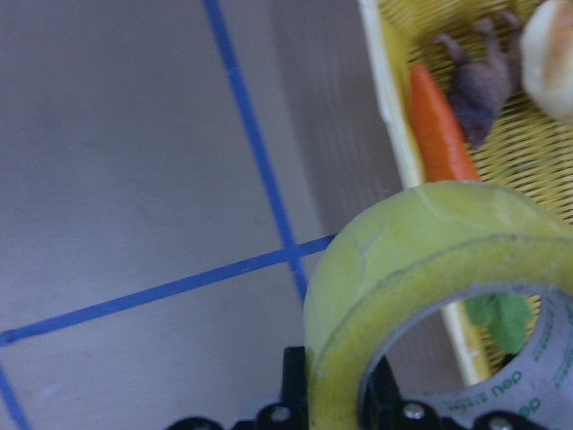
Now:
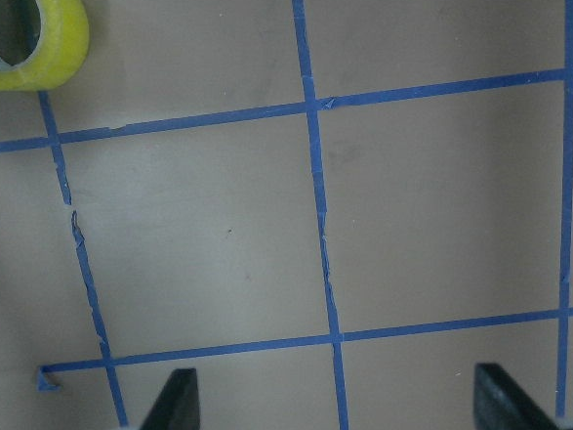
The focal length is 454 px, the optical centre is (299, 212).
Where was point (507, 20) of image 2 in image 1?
[198, 208]
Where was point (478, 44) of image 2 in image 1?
[171, 241]
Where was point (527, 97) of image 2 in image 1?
[249, 287]
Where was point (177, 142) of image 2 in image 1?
out of view
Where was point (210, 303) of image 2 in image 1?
out of view
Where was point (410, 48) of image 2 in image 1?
[87, 260]
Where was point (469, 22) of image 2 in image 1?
[152, 220]
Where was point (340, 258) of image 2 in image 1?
out of view
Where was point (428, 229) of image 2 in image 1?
out of view
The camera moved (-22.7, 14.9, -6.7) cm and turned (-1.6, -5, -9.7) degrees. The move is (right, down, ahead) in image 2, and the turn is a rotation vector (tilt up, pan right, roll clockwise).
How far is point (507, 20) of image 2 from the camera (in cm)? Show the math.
In image 1: (198, 208)
Lens distortion: small
Without the rotation = (198, 208) rotated by (1.6, 5, 9.7) degrees = (242, 182)
Parallax in x = 242 - 507 = -265 px
Pixels from centre = 242 - 299 = -57 px
Depth = (focal length * move right - pixels from centre * move ahead) / parallax = (454 * (-22.7) - (-57) * (-6.7)) / (-265) = (-10305.8 - 381.9) / (-265) = -10687.7 / (-265) = 40.3 cm
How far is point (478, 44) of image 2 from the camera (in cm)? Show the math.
In image 1: (171, 241)
Lens distortion: small
Without the rotation = (171, 241) rotated by (1.6, 5, 9.7) degrees = (211, 210)
Parallax in x = 211 - 478 = -267 px
Pixels from centre = 211 - 299 = -88 px
Depth = (focal length * move right - pixels from centre * move ahead) / parallax = (454 * (-22.7) - (-88) * (-6.7)) / (-267) = (-10305.8 - 589.6) / (-267) = -10895.4 / (-267) = 40.8 cm
